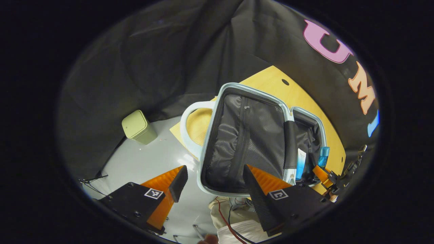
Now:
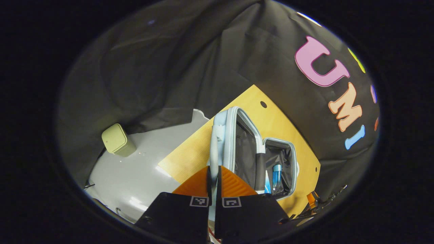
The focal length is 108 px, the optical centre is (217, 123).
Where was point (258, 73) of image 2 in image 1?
[274, 54]
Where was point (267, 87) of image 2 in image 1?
[286, 67]
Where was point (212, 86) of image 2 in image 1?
[232, 71]
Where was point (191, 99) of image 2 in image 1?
[212, 84]
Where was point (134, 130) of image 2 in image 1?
[156, 118]
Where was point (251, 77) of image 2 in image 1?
[269, 59]
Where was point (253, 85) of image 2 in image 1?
[272, 66]
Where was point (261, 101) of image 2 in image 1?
[282, 79]
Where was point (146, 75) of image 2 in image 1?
[165, 59]
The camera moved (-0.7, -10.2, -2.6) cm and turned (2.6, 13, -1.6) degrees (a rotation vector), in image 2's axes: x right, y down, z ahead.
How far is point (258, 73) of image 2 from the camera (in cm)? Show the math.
Same point in image 1: (274, 54)
Lens distortion: too large to triangulate
Depth by eye ≈ 60.8 cm
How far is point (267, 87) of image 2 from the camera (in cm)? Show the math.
Same point in image 1: (286, 67)
Lens distortion: too large to triangulate
Depth by eye ≈ 63.6 cm
